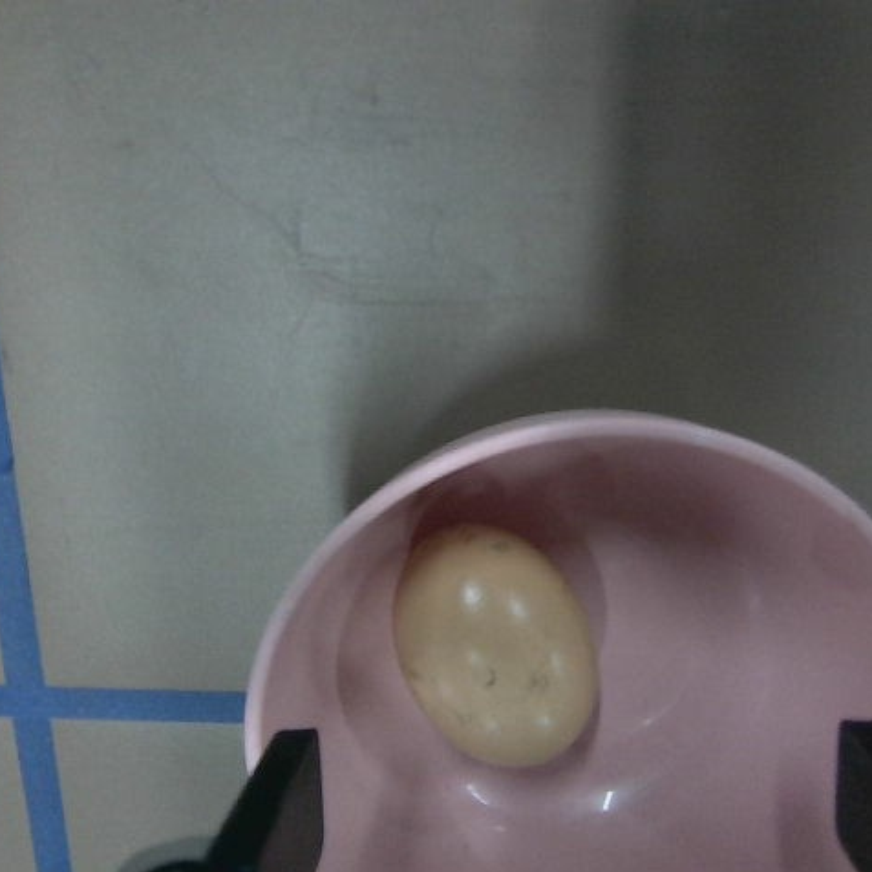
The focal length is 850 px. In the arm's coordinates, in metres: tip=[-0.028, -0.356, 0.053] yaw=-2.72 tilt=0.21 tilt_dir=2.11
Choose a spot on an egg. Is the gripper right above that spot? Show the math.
Egg: at (494, 648)
Going straight down, the gripper lands at: (561, 682)
Offset right in the picture ≈ -0.015 m
Offset up in the picture ≈ 0.009 m
Picture right, in the arm's axes = (cos(yaw), sin(yaw)) = (cos(-2.72), sin(-2.72)) = (-0.912, -0.409)
Picture up, in the arm's axes = (-sin(yaw), cos(yaw)) = (0.409, -0.912)
Move = offset right * picture right + offset up * picture up = -0.015 * (-0.912, -0.409) + 0.009 * (0.409, -0.912) = (0.017, -0.002) m
Target = tip + move = (-0.028, -0.356) + (0.017, -0.002) = (-0.011, -0.358) m
Length of the move = sqrt(0.017^2 + (-0.002)^2) = 0.017 m
Lined up (within 0.02 m)? 0.017 < 0.02, so yes
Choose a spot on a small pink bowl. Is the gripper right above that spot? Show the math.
Small pink bowl: at (759, 616)
Going straight down, the gripper lands at: (561, 682)
Offset right in the picture ≈ 0.048 m
Offset up in the picture ≈ 0.002 m
Picture right, in the arm's axes = (cos(yaw), sin(yaw)) = (cos(-2.72), sin(-2.72)) = (-0.912, -0.409)
Picture up, in the arm's axes = (-sin(yaw), cos(yaw)) = (0.409, -0.912)
Move = offset right * picture right + offset up * picture up = 0.048 * (-0.912, -0.409) + 0.002 * (0.409, -0.912) = (-0.043, -0.021) m
Target = tip + move = (-0.028, -0.356) + (-0.043, -0.021) = (-0.071, -0.377) m
Length of the move = sqrt((-0.043)^2 + (-0.021)^2) = 0.048 m
Lined up (within 0.02 m)? 0.048 >= 0.02, so no
